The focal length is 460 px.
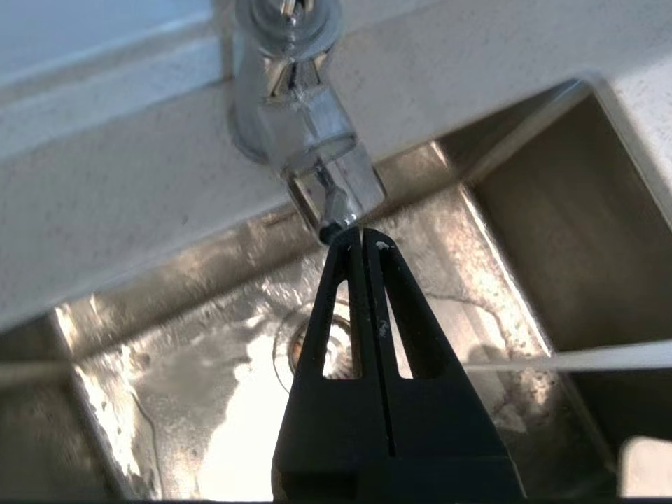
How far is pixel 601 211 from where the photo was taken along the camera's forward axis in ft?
1.32

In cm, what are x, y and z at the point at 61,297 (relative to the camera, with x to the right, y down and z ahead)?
(-16.1, 2.7, 26.0)

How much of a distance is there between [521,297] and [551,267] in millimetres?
66

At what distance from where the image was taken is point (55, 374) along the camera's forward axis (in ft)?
1.35

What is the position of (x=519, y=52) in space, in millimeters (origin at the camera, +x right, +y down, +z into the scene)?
(137, -150, 343)

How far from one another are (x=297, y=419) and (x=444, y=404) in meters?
0.03

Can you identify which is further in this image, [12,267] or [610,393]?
[610,393]

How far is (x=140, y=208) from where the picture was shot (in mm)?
279

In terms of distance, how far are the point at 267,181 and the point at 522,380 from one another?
0.40 m

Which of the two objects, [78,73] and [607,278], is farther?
[607,278]

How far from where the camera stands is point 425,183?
0.50m

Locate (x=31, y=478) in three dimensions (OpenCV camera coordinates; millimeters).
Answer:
(-227, 169, 326)

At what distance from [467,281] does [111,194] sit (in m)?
0.39

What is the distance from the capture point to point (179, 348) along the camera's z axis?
456 mm

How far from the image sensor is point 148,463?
43.1 cm

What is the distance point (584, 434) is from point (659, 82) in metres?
0.38

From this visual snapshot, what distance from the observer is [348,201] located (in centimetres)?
21.5

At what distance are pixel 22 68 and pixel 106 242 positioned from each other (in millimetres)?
110

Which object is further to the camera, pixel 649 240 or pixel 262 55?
pixel 649 240

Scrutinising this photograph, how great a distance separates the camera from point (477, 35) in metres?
0.34

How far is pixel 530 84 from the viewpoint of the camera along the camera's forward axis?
339 mm

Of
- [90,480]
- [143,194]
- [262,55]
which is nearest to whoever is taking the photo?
[262,55]

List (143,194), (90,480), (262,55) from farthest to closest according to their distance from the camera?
(90,480)
(143,194)
(262,55)
